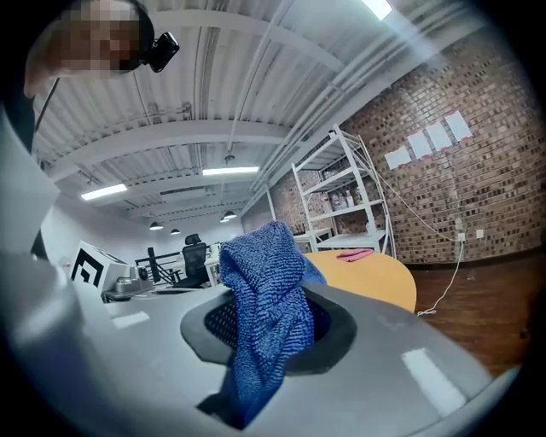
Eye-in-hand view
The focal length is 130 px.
> What is the depth separation between the spot at pixel <187, 248> and the spot at pixel <208, 237>, the farther of the two?
[A] 2.66 meters
[B] 1.47 meters
[C] 4.82 meters
[D] 8.73 meters
A
> Is the spot at pixel <296, 111> more in the foreground than the pink cloth at <353, 253>?
[A] Yes
[B] No
B
> how far away is the spot at pixel <351, 108> from the camera in this shot
[A] 1.45 meters
[B] 3.00 meters
[C] 6.23 meters
[D] 0.70 meters
A
> Which lies at a shorter distance from the camera: the spot at pixel <342, 231> or the spot at pixel <190, 228>?
[A] the spot at pixel <190, 228>
[B] the spot at pixel <342, 231>
B
